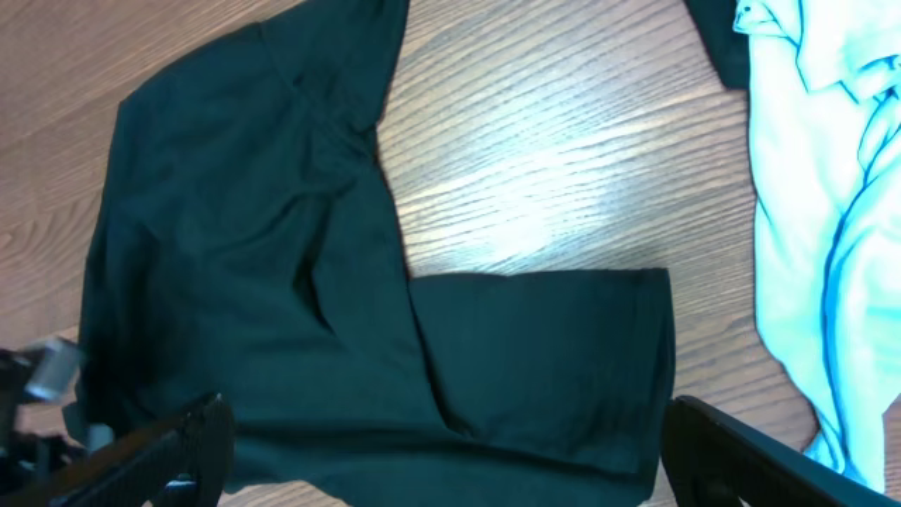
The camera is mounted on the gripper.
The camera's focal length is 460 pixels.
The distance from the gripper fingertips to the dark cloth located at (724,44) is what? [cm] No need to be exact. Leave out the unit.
35
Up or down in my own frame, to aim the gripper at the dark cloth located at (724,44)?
up
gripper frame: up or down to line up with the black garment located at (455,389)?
down
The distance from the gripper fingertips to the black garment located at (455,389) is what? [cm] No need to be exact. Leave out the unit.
29
